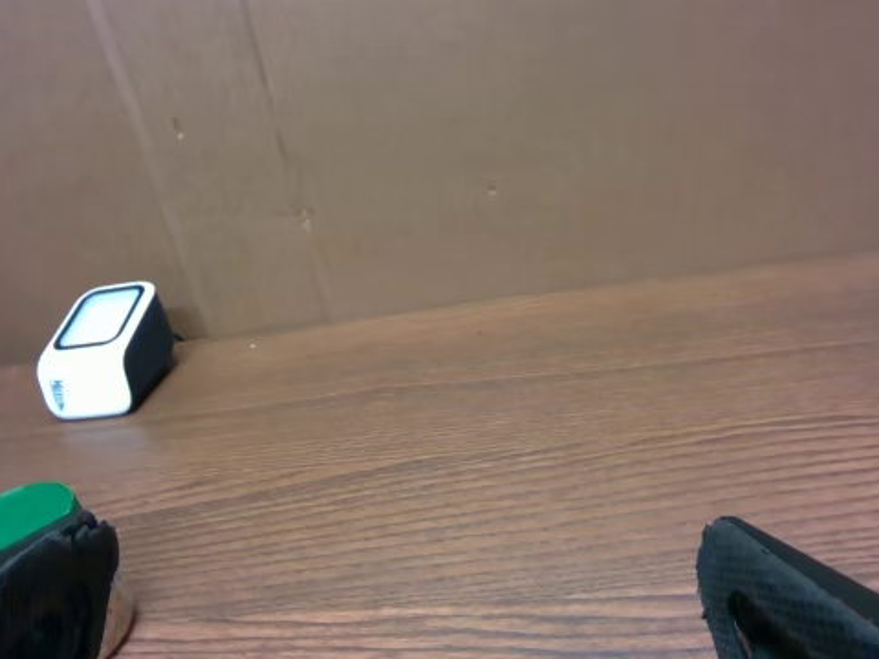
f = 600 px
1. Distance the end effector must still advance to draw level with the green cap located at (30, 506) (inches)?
Around 6.2 in forward.
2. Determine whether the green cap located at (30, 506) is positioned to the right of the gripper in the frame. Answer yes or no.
No.
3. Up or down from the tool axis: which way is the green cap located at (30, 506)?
The gripper should go down.
